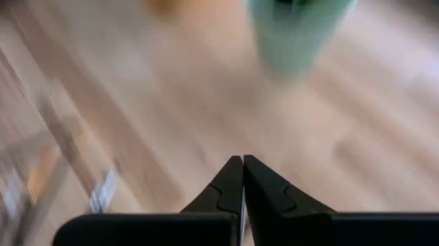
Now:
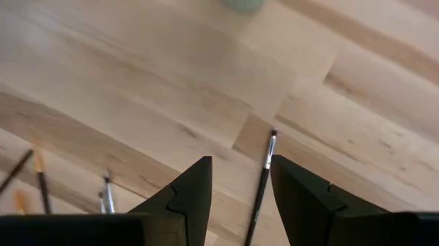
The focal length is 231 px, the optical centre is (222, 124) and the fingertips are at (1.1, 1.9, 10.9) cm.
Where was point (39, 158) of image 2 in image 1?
[84, 138]
